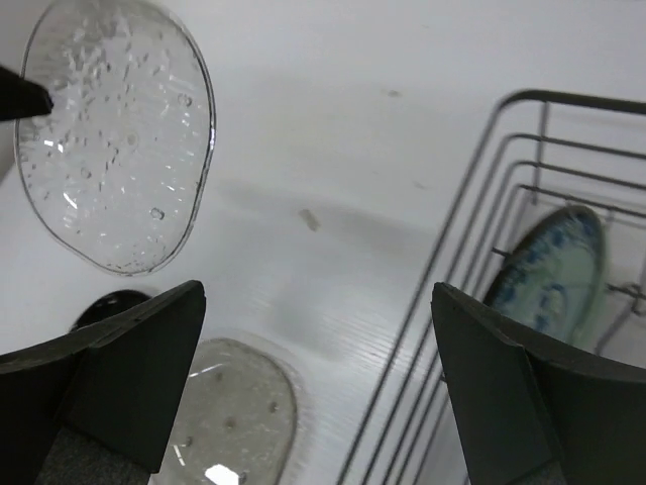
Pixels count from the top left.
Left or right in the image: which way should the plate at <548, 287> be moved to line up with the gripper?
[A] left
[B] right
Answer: [A]
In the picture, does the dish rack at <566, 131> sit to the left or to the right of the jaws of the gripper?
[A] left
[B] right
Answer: [B]
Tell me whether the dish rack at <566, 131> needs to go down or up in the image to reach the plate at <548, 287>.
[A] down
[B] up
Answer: [A]
